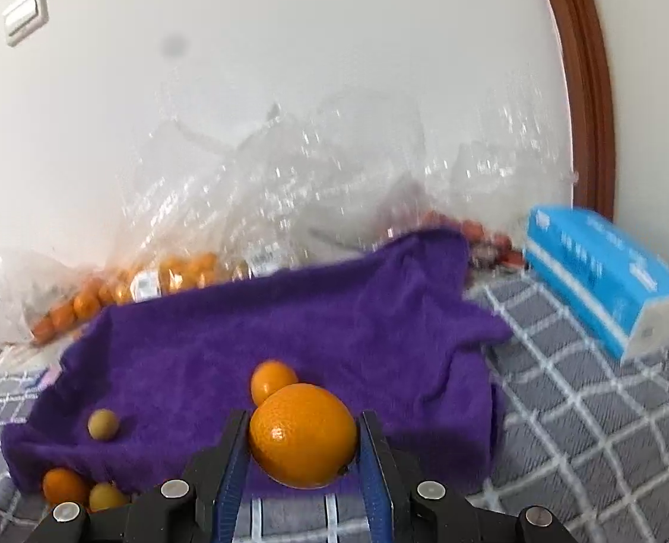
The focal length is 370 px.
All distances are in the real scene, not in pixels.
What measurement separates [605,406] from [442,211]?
0.30 metres

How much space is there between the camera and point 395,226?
36.7cm

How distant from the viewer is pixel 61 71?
0.36m

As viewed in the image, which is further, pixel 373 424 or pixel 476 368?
pixel 476 368

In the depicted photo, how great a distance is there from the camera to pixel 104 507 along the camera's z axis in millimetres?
147

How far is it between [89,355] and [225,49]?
0.40m

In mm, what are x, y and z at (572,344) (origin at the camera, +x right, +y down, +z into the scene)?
(175, 45, 222)

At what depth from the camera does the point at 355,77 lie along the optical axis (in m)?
0.43

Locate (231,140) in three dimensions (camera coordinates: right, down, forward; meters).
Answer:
(-0.129, -0.175, 0.444)

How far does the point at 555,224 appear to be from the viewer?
0.895 ft

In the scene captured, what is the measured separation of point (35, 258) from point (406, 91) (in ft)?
1.73

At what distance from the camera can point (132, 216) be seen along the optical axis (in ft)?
1.35

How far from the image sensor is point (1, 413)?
258 millimetres

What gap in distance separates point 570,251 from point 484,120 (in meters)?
0.28

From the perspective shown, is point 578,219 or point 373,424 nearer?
point 373,424

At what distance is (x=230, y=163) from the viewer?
421 millimetres

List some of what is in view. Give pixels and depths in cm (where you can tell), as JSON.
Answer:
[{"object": "blue tissue pack", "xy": [604, 286], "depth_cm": 21.4}, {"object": "light switch", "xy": [26, 16]}, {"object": "dull yellowish fruit", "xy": [103, 425], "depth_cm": 21.0}]

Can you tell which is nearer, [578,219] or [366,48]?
[578,219]
